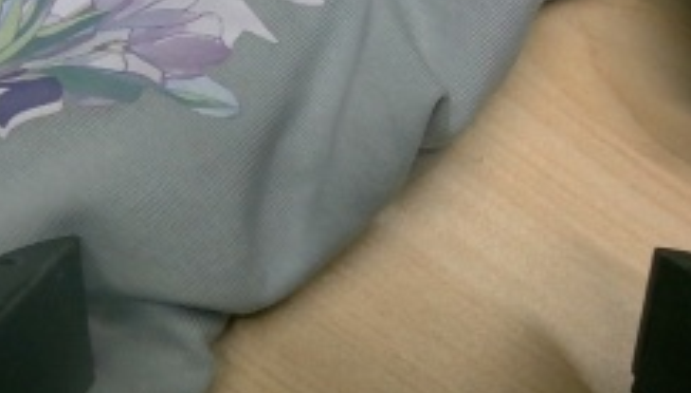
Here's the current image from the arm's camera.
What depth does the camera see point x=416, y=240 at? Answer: The range from the camera to point x=416, y=240 is 4.4 inches.
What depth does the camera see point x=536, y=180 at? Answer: The range from the camera to point x=536, y=180 is 4.8 inches.
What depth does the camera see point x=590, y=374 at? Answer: The range from the camera to point x=590, y=374 is 4.2 inches.
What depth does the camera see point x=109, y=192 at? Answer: The range from the camera to point x=109, y=192 is 3.3 inches.
